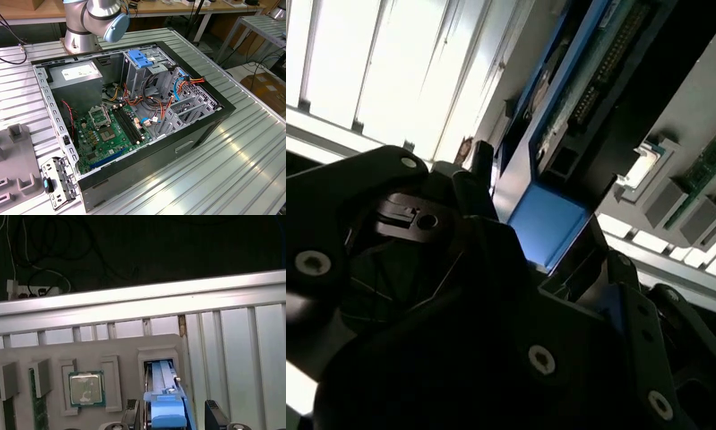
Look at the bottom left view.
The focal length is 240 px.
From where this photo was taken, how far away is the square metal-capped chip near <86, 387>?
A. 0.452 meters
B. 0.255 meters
B
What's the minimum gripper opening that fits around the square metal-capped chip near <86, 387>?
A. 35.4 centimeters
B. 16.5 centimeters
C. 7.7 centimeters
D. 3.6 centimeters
D
